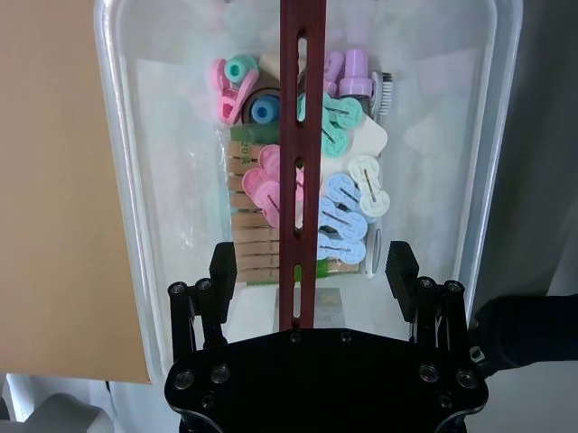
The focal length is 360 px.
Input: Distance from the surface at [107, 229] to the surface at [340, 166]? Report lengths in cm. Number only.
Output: 28.3
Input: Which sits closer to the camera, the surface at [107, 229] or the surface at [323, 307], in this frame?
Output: surface at [323, 307]
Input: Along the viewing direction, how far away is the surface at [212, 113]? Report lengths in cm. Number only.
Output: 31.6
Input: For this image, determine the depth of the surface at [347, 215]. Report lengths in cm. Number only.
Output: 31.1
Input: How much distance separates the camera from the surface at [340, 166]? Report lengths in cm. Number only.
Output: 31.1
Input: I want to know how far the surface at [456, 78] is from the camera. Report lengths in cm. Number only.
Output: 29.9
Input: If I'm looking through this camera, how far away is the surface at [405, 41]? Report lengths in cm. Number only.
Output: 29.6
